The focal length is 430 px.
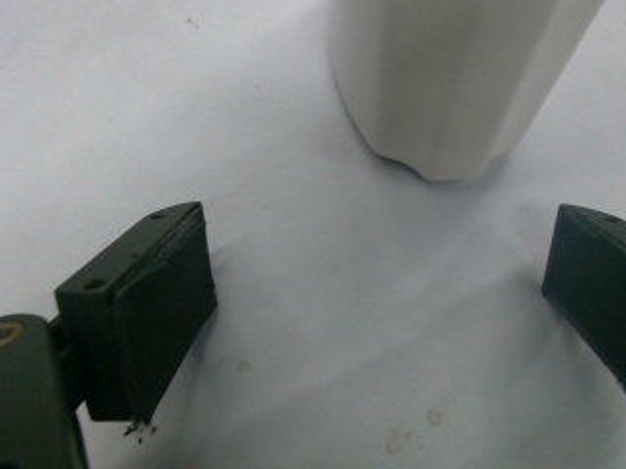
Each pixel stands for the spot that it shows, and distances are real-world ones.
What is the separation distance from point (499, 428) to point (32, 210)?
0.13m

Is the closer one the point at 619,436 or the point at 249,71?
the point at 619,436

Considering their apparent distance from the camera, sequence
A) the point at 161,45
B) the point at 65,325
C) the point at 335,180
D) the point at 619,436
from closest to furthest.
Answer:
the point at 65,325 → the point at 619,436 → the point at 335,180 → the point at 161,45

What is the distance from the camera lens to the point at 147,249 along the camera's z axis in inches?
2.93

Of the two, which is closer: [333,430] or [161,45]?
[333,430]

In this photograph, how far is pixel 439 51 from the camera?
0.264ft

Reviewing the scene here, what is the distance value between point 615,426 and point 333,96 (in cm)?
11.1

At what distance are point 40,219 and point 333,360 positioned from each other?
0.08 metres

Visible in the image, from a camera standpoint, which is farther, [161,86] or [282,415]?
[161,86]

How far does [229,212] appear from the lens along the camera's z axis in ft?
0.37

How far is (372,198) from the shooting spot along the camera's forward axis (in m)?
0.11

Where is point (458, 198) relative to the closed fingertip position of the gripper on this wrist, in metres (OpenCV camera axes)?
(0.019, -0.012, 0.001)

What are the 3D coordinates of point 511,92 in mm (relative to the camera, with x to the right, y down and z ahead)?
(42, -30, 86)

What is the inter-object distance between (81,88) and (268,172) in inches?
2.60

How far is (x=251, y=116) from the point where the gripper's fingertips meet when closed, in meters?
0.06

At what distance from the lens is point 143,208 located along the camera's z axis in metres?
0.12

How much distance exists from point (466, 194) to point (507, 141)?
0.056ft

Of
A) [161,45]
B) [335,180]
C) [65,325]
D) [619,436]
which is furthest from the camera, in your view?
[161,45]

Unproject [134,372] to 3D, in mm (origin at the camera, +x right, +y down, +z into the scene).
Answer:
(-27, 21, 68)

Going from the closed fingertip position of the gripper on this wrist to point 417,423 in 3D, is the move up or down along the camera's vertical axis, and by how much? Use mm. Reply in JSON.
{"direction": "down", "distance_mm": 39}

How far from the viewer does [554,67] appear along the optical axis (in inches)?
3.50

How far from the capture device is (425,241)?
0.11 m

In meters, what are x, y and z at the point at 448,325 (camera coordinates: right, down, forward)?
(0.032, 0.021, 0.098)

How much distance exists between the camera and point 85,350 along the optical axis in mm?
65

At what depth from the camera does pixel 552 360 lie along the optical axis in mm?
93

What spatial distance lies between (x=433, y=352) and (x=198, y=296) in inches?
2.09

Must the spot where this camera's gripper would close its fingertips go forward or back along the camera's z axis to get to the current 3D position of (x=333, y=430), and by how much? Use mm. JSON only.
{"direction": "back", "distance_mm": 20}
